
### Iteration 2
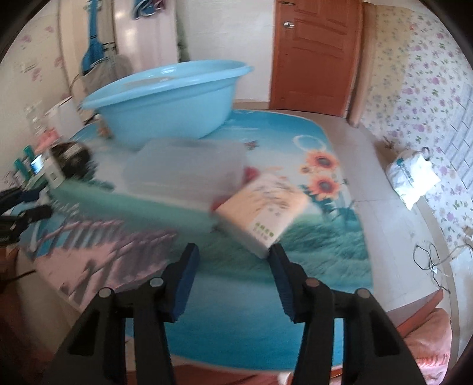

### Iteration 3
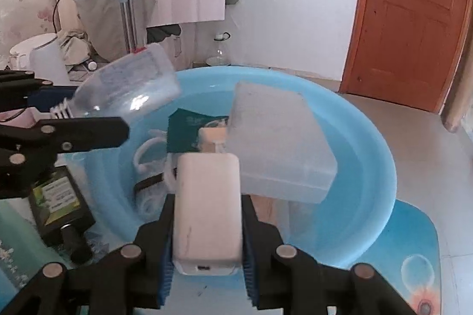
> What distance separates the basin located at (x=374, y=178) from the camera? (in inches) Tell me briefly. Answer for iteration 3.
The estimated depth of the basin located at (x=374, y=178) from the camera is 6 in.
